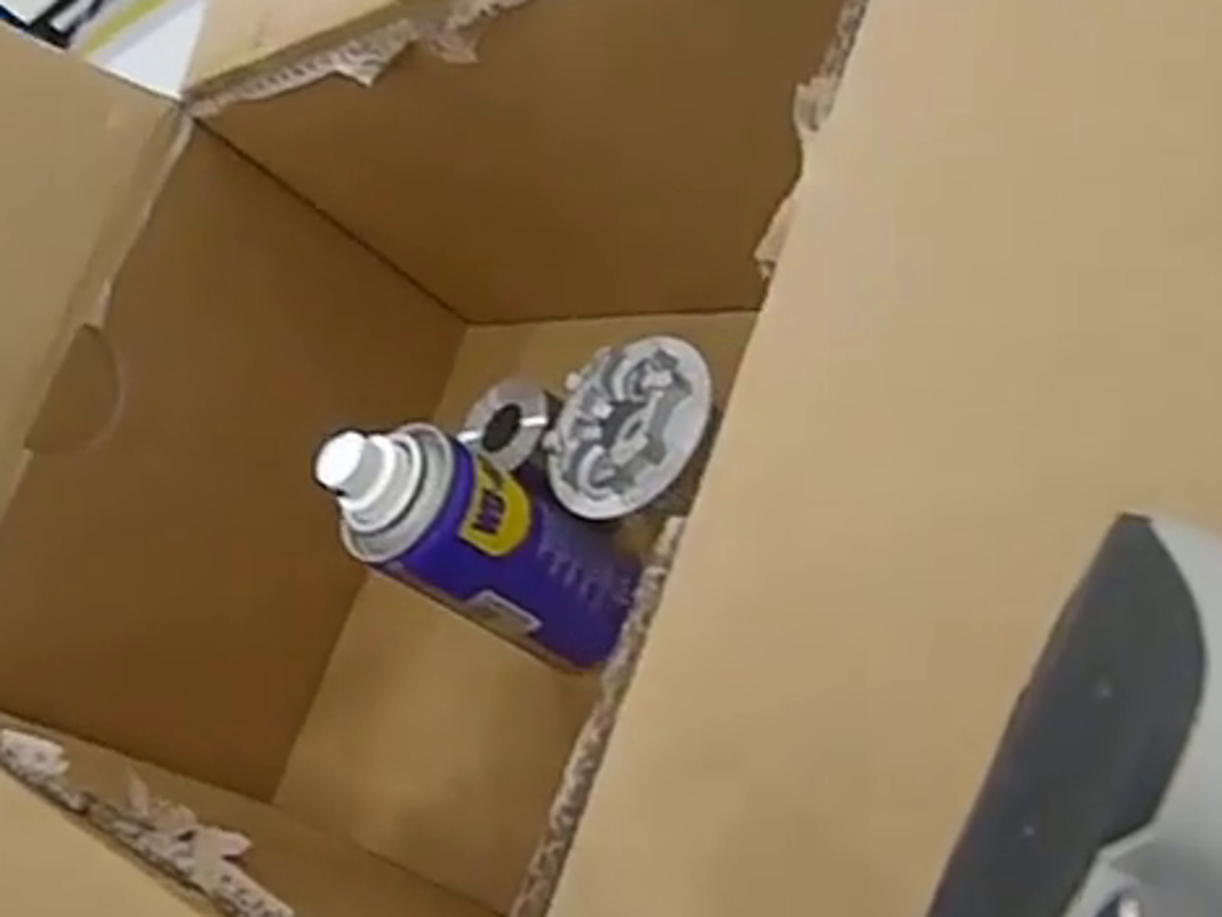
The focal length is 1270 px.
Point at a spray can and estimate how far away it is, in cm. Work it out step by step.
Pixel: (424, 510)
Edges: (440, 600), (508, 473)
Size in pixels = √((508 − 440)² + (600 − 473)²) = 144 px
Physical size ≈ 4.1 cm
Depth = focal length × physical size / size in pixels = 1270 × 4.1 / 144 = 36.2 cm
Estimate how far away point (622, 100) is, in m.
0.349
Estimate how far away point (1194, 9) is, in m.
0.177
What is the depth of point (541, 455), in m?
0.397
